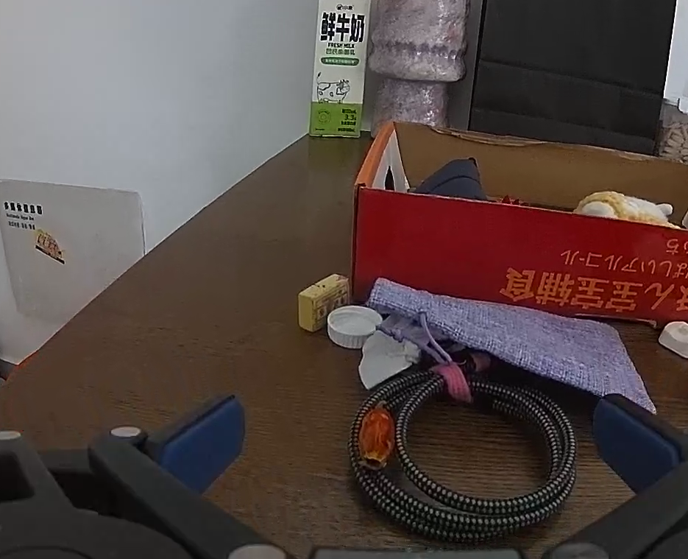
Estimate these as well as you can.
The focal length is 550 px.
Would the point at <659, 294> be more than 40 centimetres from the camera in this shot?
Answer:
No.
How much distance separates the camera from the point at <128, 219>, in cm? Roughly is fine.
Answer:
100 centimetres.
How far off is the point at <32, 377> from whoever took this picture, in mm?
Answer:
245 millimetres.
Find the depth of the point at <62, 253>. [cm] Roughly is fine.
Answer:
107 centimetres.
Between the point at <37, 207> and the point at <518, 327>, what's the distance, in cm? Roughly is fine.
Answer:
110 centimetres.
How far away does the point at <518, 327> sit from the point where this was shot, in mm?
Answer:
252 millimetres.
